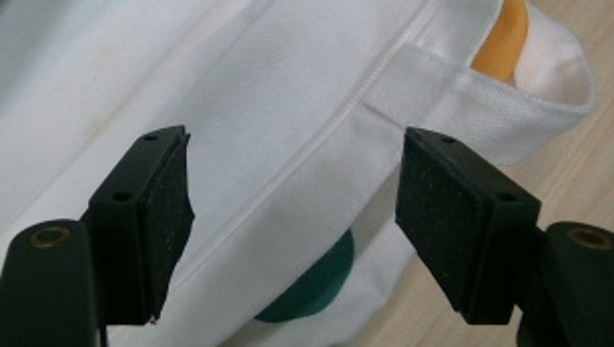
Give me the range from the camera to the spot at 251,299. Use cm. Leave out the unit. 12.8
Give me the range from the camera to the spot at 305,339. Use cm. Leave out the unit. 14.1
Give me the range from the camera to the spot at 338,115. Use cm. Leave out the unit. 14.8
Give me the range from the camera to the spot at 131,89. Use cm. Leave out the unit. 18.0
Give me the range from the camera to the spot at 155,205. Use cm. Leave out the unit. 7.9
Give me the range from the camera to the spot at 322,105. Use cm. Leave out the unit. 15.2
